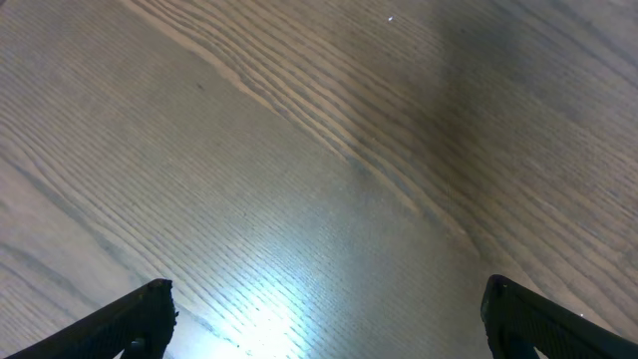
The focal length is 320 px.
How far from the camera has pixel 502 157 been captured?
0.277m

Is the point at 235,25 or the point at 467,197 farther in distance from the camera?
the point at 235,25

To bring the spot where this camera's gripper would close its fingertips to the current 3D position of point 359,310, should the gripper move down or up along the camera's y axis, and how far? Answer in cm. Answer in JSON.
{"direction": "down", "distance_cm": 7.7}

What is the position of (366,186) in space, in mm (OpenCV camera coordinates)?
(39, 6, 281)

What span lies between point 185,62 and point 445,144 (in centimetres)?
24.6

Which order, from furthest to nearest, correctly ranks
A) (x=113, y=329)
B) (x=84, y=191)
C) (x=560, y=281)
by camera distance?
(x=84, y=191) > (x=560, y=281) > (x=113, y=329)

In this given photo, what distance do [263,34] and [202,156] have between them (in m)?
0.124

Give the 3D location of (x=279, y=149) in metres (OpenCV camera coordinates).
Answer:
(-0.037, -0.028, 0.288)

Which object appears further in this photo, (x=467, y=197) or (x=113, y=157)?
(x=113, y=157)

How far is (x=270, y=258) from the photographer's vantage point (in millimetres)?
282

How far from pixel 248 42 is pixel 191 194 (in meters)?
0.148

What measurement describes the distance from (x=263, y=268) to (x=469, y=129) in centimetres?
21.6

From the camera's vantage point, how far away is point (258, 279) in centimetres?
28.2

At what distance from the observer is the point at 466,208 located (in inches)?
10.85

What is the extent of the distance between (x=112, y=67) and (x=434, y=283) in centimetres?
35.2

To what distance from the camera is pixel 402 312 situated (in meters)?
0.273

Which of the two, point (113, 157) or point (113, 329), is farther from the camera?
point (113, 157)

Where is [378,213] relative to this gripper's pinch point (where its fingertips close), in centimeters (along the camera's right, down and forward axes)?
(5.0, -0.5, 18.4)

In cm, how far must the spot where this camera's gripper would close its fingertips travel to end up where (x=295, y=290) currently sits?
19.5

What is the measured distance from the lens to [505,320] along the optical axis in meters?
0.085

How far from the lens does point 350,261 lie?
0.912 ft

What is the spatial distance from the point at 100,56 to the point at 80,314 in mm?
239

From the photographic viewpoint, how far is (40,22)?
12.14 inches

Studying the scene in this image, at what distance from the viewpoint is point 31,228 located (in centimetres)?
29.7

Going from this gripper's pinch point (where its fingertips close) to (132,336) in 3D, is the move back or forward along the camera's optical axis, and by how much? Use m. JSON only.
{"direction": "back", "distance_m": 0.018}

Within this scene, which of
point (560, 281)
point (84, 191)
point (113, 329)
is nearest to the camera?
point (113, 329)

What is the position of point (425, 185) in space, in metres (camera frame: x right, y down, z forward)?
(0.090, 0.005, 0.278)
